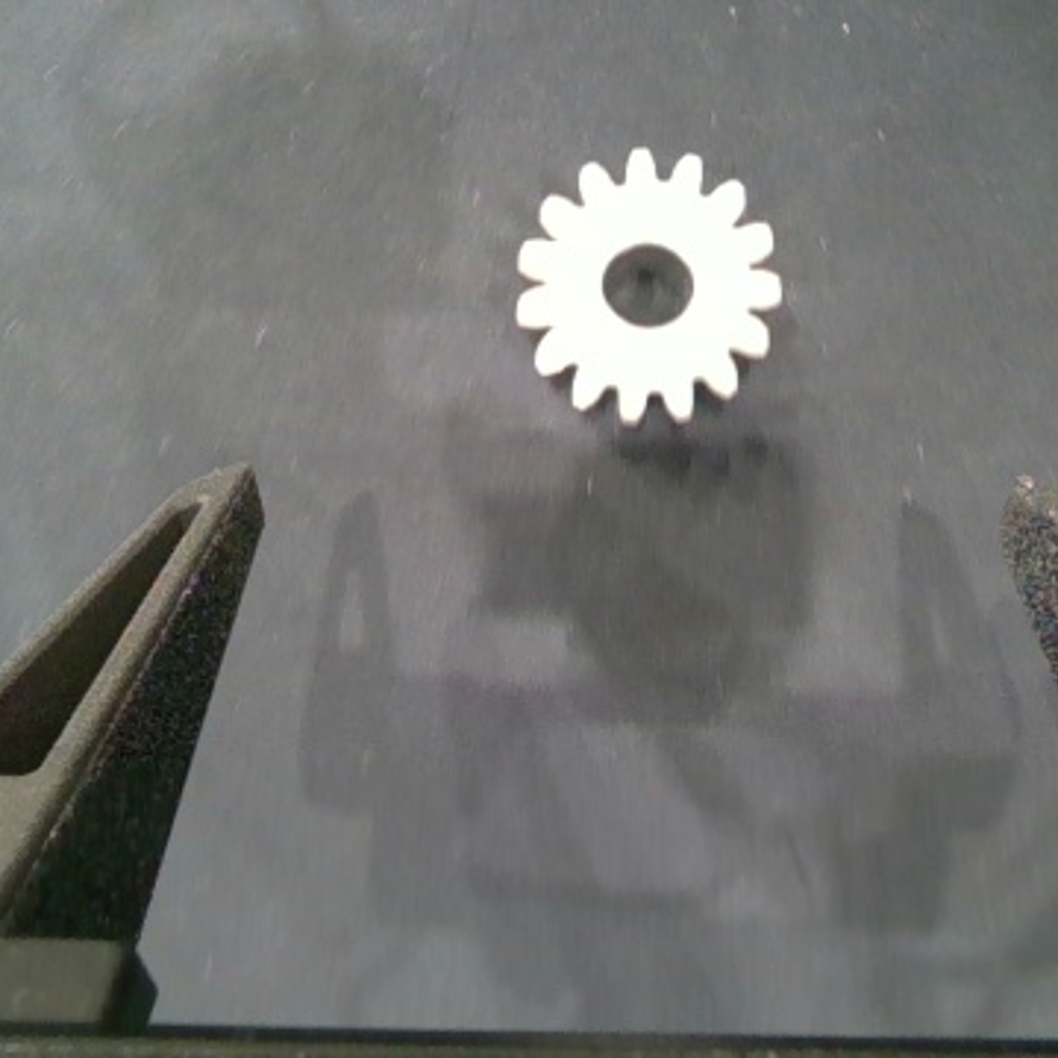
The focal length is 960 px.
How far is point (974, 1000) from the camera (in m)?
0.182
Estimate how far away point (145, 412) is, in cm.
18.0
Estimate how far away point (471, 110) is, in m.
0.176
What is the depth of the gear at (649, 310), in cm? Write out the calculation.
Physical span ≈ 4.1 cm
Edges: (649, 151), (649, 404)
Span in the image = 404 − 151 = 253 px
Distance from the camera = focal length × physical span / span in the image = 960 × 4.1 / 253 = 15.6 cm
